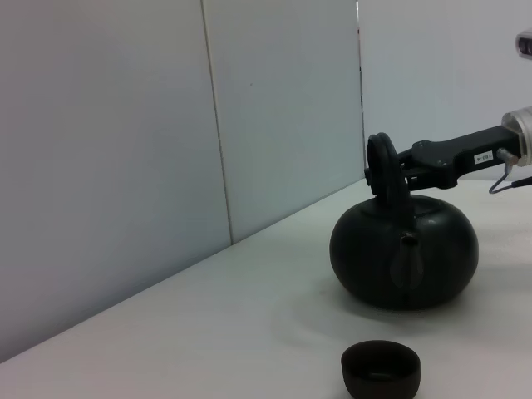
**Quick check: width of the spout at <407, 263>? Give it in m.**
0.022 m

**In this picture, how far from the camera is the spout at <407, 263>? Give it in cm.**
41.2 cm

